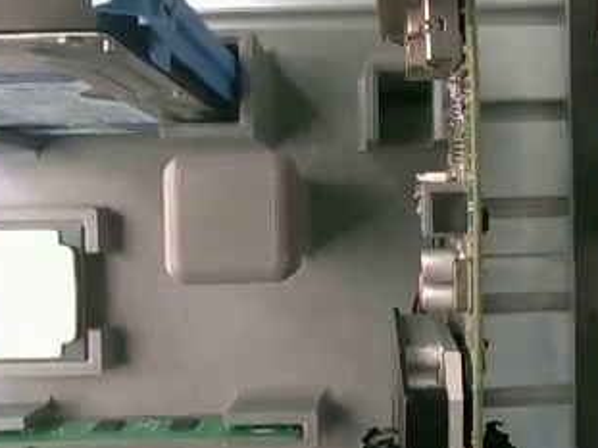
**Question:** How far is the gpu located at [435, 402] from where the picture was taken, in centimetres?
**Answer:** 13.4 centimetres

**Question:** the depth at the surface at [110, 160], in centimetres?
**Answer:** 31.9 centimetres

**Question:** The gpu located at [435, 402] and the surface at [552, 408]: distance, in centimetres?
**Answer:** 19.6 centimetres

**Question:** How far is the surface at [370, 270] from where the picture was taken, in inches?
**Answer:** 12.3 inches

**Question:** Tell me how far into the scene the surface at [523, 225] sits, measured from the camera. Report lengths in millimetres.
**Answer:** 308 millimetres

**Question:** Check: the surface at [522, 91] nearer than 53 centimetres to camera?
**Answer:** yes

